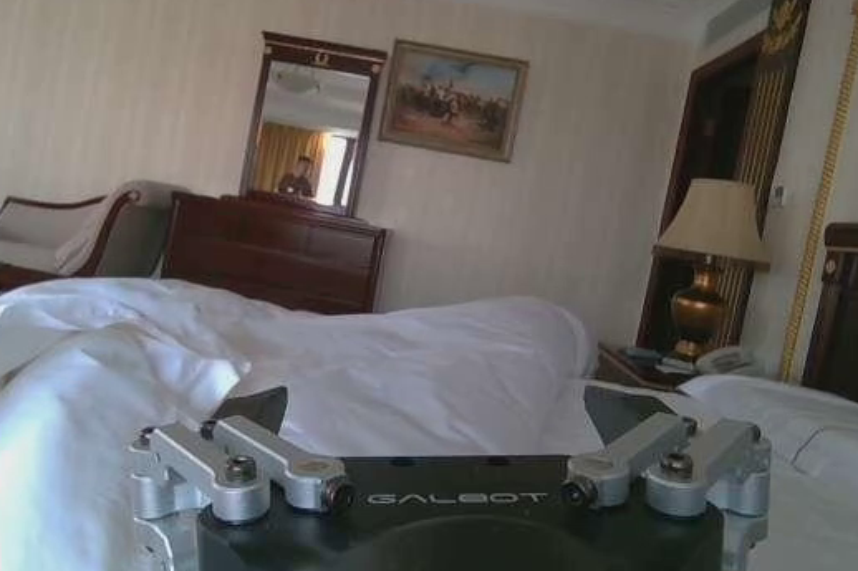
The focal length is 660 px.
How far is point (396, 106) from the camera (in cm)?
384.6
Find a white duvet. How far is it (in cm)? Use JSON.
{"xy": [52, 373], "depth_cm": 45.7}
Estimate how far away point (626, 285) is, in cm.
383.8
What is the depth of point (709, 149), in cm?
362.4
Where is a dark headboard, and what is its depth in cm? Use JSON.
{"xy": [287, 257], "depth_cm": 343.8}
